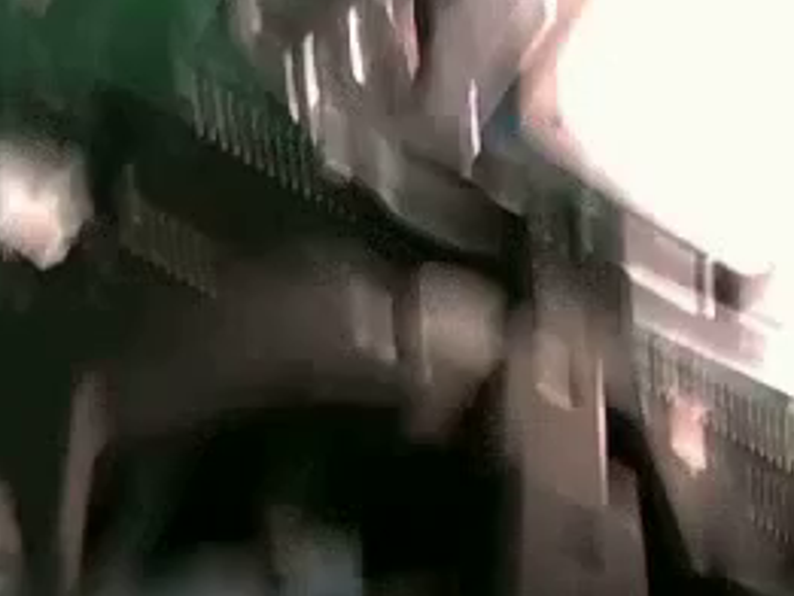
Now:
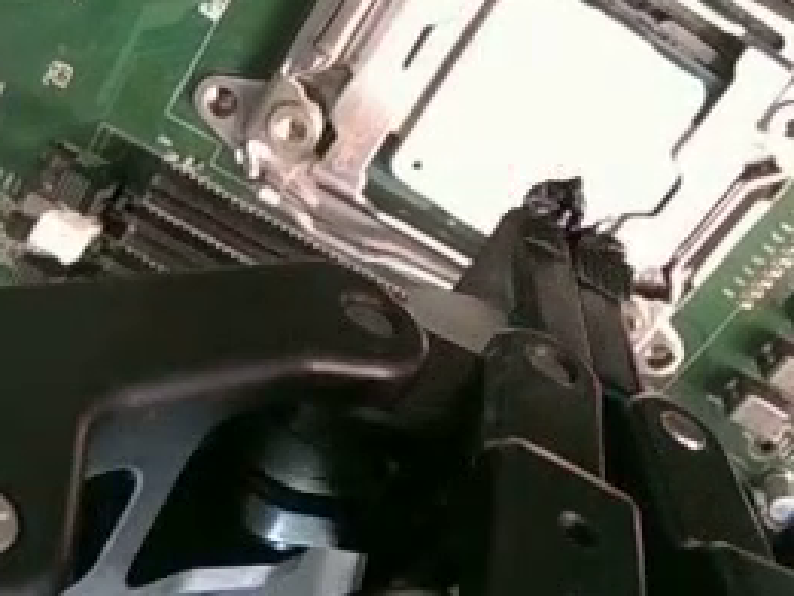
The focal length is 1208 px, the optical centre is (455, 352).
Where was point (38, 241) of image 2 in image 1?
[5, 238]
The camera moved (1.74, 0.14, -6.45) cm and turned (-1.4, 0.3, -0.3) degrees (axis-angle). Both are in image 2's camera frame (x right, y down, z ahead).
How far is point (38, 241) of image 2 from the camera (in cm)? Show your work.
Match in image 1: (5, 238)
Lens distortion: small
Without the rotation = (5, 238) rotated by (1.4, -0.3, 0.3) degrees = (-3, 206)
Shift in x = -3 − 38 = -41 px
Pixels from centre = -3 − 455 = -458 px
Depth = (focal length × move right − pixels from centre × move ahead) / shift = (1208 × 1.74 − (-458) × (-6.45)) / (-41) = (2101.92 − 2954.1) / (-41) = -852.18 / (-41) = 20.8 cm
